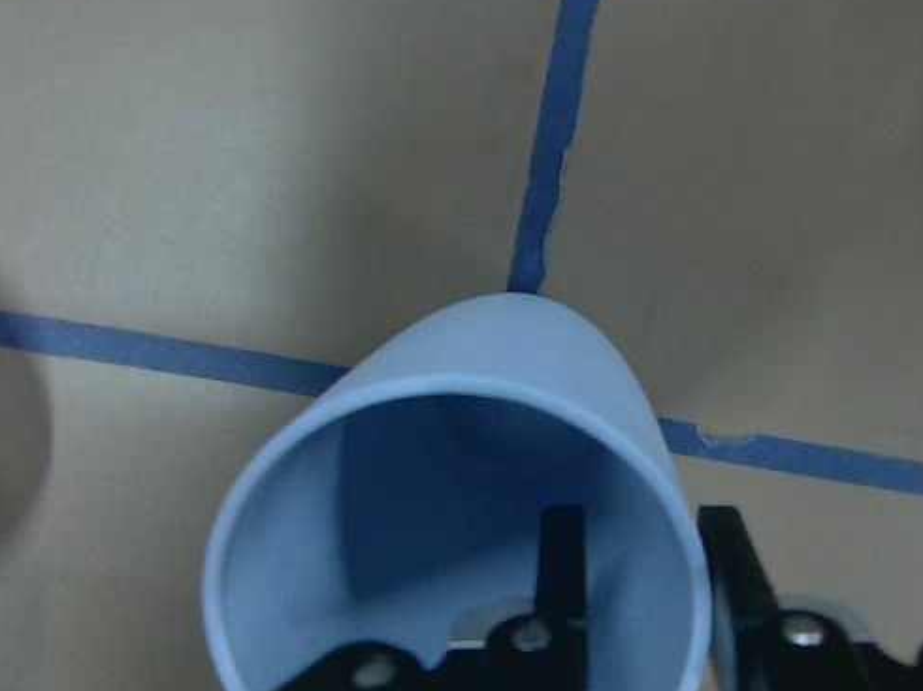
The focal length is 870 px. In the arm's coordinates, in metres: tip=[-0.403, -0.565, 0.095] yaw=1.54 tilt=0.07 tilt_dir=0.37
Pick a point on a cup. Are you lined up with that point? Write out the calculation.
Cup: pixel (381, 522)
Going straight down, the gripper lands at: (606, 393)
Offset right in the picture: about -0.056 m
Offset up in the picture: about -0.012 m
Picture right, in the arm's axes = (cos(yaw), sin(yaw)) = (cos(1.54), sin(1.54)) = (0.031, 1.000)
Picture up, in the arm's axes = (-sin(yaw), cos(yaw)) = (-1.000, 0.031)
Move = offset right * picture right + offset up * picture up = -0.056 * (0.031, 1.000) + (-0.012) * (-1.000, 0.031) = (0.010, -0.056) m
Target = tip + move = (-0.403, -0.565) + (0.010, -0.056) = (-0.393, -0.621) m
Length of the move = sqrt(0.010^2 + (-0.056)^2) = 0.057 m
Lined up (within 0.02 m)? 0.057 >= 0.02, so no
